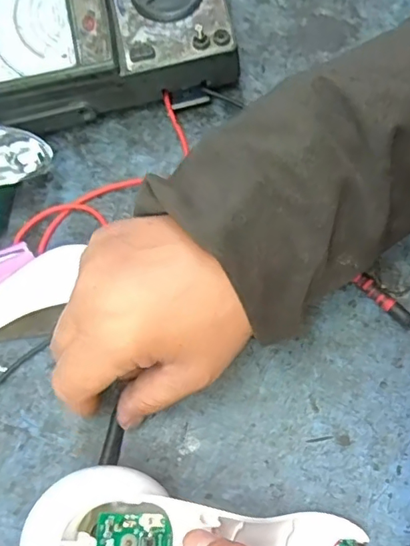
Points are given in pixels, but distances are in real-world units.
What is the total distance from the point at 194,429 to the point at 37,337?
0.382 ft

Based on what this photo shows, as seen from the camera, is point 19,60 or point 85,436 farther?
point 19,60

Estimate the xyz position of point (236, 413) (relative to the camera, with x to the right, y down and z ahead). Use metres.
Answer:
(0.020, 0.088, 0.311)

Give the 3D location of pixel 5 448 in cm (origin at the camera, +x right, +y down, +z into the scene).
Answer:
(-12.0, 10.8, 31.7)

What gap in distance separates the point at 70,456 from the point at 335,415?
0.164 m

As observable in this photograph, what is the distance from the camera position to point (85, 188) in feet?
1.254

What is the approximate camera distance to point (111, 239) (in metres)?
0.277

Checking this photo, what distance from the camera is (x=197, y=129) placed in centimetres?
39.3

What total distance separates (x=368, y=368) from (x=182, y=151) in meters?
0.197

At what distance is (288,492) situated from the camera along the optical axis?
0.289 metres

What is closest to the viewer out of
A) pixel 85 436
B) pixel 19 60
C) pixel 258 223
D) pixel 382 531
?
pixel 258 223

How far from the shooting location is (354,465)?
11.43 inches

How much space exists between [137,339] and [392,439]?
16.9cm

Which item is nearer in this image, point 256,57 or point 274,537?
point 274,537

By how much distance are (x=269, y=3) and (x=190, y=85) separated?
11.0 centimetres

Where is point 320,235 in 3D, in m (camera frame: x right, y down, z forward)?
(0.057, -0.017, 0.253)

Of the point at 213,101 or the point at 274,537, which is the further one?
the point at 213,101

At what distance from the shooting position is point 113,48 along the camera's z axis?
1.200ft

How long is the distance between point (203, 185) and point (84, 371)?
4.29 inches

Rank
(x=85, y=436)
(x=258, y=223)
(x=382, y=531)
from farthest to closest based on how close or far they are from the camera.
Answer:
(x=85, y=436), (x=382, y=531), (x=258, y=223)

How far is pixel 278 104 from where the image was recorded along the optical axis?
0.942 ft

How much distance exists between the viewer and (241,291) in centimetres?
25.1

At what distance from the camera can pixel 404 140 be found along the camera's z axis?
26.7 cm
